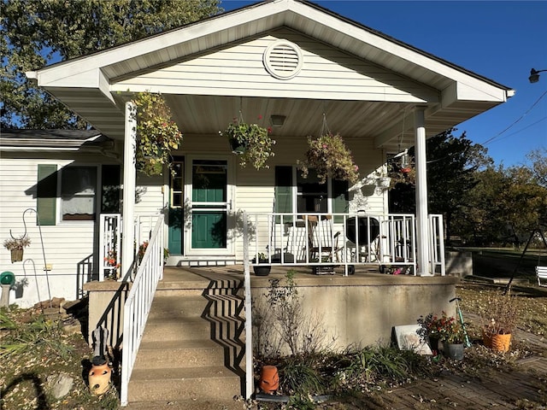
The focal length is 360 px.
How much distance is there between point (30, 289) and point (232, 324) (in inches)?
199

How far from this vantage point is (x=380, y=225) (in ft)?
19.4

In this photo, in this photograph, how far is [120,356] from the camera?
14.8 feet

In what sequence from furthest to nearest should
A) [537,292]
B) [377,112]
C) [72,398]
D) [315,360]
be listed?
[537,292]
[377,112]
[315,360]
[72,398]

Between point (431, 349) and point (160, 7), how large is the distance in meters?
16.6

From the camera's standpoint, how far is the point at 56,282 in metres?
7.07

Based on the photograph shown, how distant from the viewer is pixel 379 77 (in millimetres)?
5230

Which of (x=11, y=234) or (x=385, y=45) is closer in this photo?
(x=385, y=45)

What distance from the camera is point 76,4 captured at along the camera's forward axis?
14469mm

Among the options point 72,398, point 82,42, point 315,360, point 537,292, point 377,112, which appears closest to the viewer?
point 72,398

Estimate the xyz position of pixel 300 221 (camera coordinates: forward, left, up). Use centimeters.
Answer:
(694, -52, -32)

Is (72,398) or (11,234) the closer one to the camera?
(72,398)

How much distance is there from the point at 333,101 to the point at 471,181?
18354mm

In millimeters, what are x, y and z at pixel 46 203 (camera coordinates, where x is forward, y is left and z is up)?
(7086, 4476, 25)

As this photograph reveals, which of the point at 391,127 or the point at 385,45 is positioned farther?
the point at 391,127

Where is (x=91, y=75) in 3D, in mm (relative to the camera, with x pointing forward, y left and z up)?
(4438, 2244, 1600)

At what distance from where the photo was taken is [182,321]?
434 cm

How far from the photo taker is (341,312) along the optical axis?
16.1 ft

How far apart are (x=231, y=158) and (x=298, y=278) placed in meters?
3.21

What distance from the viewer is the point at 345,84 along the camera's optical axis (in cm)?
516

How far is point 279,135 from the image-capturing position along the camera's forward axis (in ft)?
24.3

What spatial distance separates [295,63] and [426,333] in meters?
4.13

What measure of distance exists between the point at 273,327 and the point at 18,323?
4.18 m
